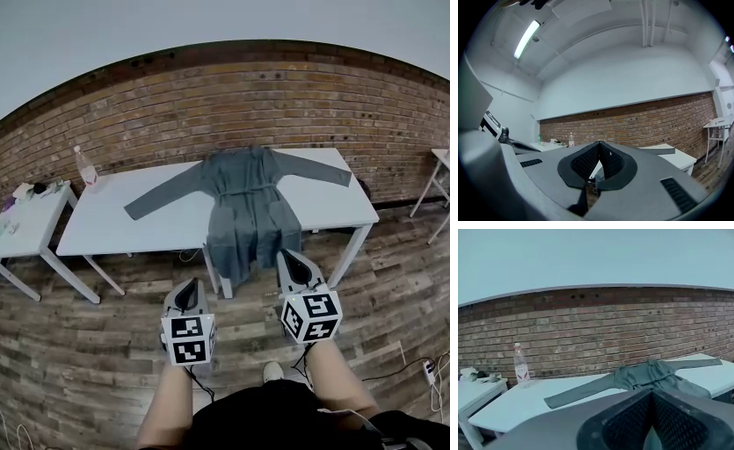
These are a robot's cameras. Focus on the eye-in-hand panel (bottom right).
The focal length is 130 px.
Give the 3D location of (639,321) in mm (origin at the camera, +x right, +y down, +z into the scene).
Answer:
(365, -152, 1065)

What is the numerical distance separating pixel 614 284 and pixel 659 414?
97.6 centimetres

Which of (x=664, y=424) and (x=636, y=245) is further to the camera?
(x=636, y=245)

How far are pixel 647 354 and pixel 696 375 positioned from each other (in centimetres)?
50.2

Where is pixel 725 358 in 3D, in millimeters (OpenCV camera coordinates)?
(1488, 288, 1019)

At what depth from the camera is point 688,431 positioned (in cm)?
5.6

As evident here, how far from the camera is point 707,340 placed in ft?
3.347

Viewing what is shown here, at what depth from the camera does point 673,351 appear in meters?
1.063

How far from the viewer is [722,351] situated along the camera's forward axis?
101.3 centimetres

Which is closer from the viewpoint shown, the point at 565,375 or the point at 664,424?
the point at 664,424

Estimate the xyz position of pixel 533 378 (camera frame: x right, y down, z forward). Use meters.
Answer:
(-0.553, 0.328, 1.173)

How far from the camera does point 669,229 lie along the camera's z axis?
0.822m

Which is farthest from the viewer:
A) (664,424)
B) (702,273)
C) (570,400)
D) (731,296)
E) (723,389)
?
(731,296)

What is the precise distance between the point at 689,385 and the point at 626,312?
0.758 metres

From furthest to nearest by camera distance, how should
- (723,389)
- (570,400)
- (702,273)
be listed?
1. (702,273)
2. (570,400)
3. (723,389)

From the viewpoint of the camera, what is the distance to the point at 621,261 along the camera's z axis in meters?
0.898

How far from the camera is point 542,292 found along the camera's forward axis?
3.634ft

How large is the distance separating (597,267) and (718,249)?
4.486ft

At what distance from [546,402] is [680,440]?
78.0 centimetres

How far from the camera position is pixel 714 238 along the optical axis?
764 millimetres

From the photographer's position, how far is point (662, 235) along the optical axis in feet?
2.751

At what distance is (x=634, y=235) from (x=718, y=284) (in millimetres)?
988

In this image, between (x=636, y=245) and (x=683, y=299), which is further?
(x=683, y=299)
